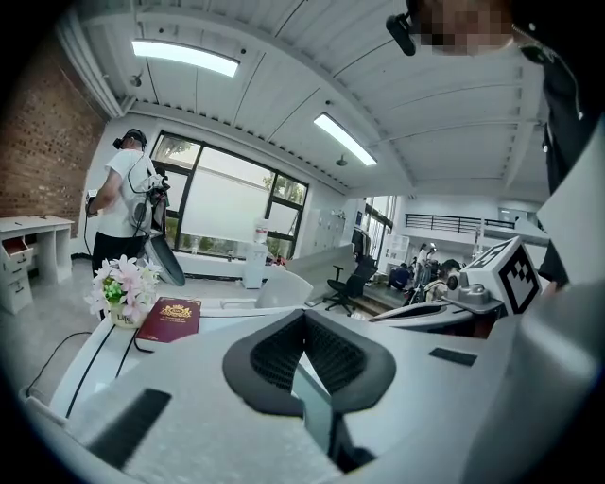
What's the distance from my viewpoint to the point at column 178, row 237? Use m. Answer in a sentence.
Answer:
From the lens, the point at column 178, row 237 is about 2.197 metres away.
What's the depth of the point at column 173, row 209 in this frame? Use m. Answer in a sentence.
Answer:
The point at column 173, row 209 appears at a camera distance of 2.102 metres.
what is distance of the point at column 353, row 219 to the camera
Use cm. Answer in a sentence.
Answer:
The point at column 353, row 219 sits 412.3 centimetres from the camera.
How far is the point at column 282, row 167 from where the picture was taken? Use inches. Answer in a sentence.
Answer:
The point at column 282, row 167 appears at a camera distance of 120.9 inches.
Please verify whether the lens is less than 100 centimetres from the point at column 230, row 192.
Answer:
No
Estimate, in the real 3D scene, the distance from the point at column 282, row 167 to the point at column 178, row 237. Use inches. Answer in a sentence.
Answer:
The vector from the point at column 282, row 167 to the point at column 178, row 237 has a length of 103.6 inches.
